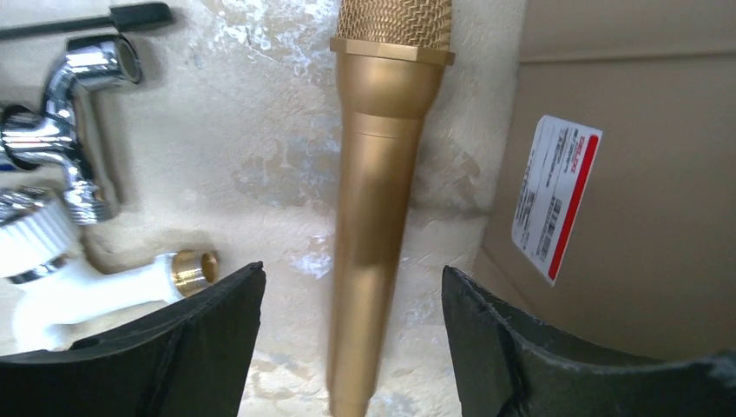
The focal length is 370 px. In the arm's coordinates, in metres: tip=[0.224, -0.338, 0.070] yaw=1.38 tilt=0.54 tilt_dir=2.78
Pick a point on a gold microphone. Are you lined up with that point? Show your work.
Gold microphone: at (390, 43)
Spot straight below the gripper: (350, 248)
Offset right in the picture ≈ 0.013 m
Offset up in the picture ≈ 0.085 m
Picture right, in the arm's axes = (cos(yaw), sin(yaw)) = (cos(1.38), sin(1.38)) = (0.190, 0.982)
Picture up, in the arm's axes = (-sin(yaw), cos(yaw)) = (-0.982, 0.190)
Move = offset right * picture right + offset up * picture up = 0.013 * (0.190, 0.982) + 0.085 * (-0.982, 0.190) = (-0.081, 0.029) m
Target = tip + move = (0.224, -0.338) + (-0.081, 0.029) = (0.143, -0.309) m
Distance to move = sqrt((-0.081)^2 + 0.029^2) = 0.086 m
Lined up (within 0.02 m)? 0.086 >= 0.02, so no
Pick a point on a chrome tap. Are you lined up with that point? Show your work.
Chrome tap: at (49, 136)
Spot straight below the gripper: (350, 248)
Offset right in the picture ≈ -0.125 m
Offset up in the picture ≈ 0.049 m
Picture right, in the arm's axes = (cos(yaw), sin(yaw)) = (cos(1.38), sin(1.38)) = (0.190, 0.982)
Picture up, in the arm's axes = (-sin(yaw), cos(yaw)) = (-0.982, 0.190)
Move = offset right * picture right + offset up * picture up = -0.125 * (0.190, 0.982) + 0.049 * (-0.982, 0.190) = (-0.072, -0.113) m
Target = tip + move = (0.224, -0.338) + (-0.072, -0.113) = (0.152, -0.451) m
Distance to move = sqrt((-0.072)^2 + (-0.113)^2) = 0.134 m
Lined up (within 0.02 m)? 0.134 >= 0.02, so no
